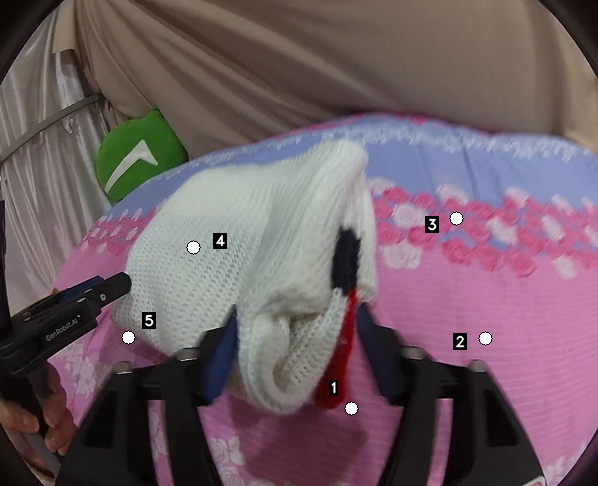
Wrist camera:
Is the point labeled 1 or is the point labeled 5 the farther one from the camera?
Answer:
the point labeled 5
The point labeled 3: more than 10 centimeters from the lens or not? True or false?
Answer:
true
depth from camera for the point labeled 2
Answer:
11.7 centimeters
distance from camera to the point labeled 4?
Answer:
15.8 centimeters
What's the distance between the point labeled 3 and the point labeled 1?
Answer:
20.4 centimeters
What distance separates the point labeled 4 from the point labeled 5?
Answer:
16.0 centimeters
